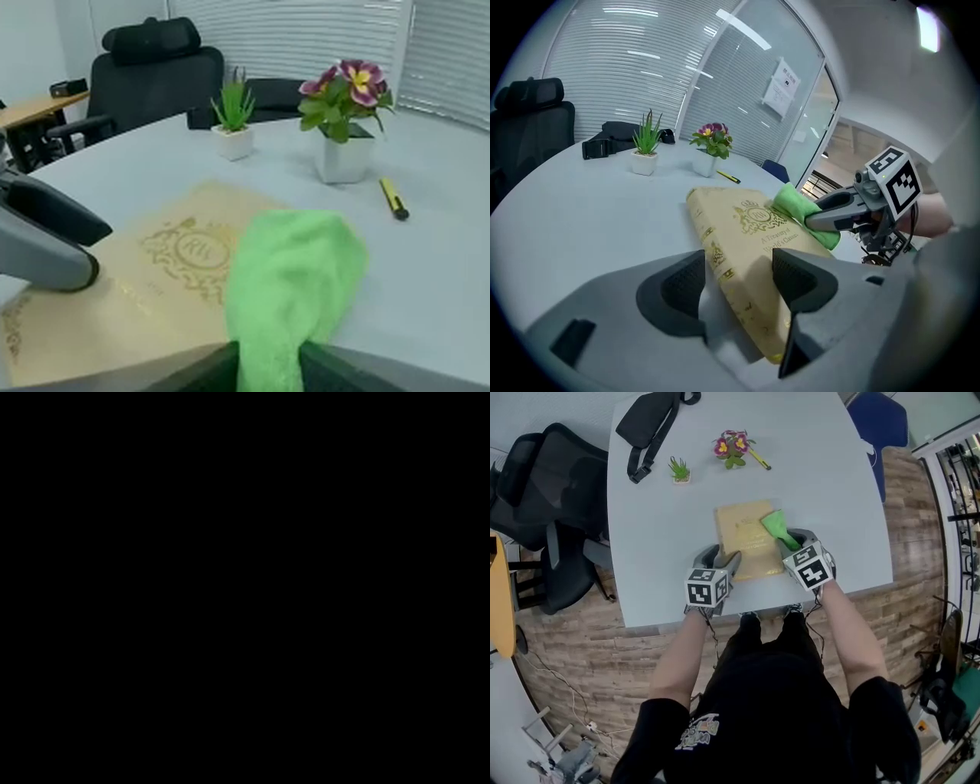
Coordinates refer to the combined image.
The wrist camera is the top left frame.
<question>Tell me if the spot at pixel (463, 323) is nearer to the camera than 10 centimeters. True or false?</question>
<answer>False</answer>
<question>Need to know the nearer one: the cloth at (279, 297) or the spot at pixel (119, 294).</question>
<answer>That's the cloth at (279, 297).</answer>
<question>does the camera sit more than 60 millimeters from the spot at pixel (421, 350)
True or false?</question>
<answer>True</answer>
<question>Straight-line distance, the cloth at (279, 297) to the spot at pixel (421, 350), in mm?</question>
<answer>I get 128 millimeters.</answer>
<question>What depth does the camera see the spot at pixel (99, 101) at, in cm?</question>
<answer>103.9 centimeters, roughly.</answer>
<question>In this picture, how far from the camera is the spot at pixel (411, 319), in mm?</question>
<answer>156 millimeters from the camera.</answer>
